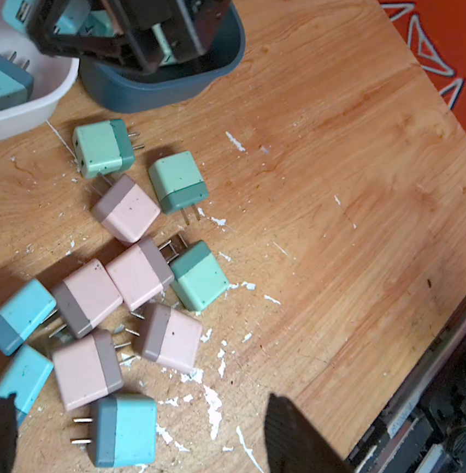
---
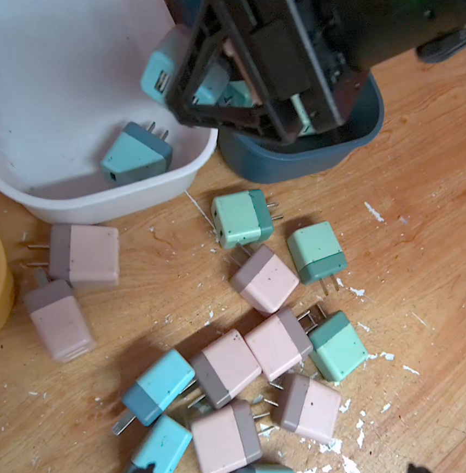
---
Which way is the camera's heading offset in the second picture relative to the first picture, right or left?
Left.
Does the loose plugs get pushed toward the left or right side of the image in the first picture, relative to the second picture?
Left.
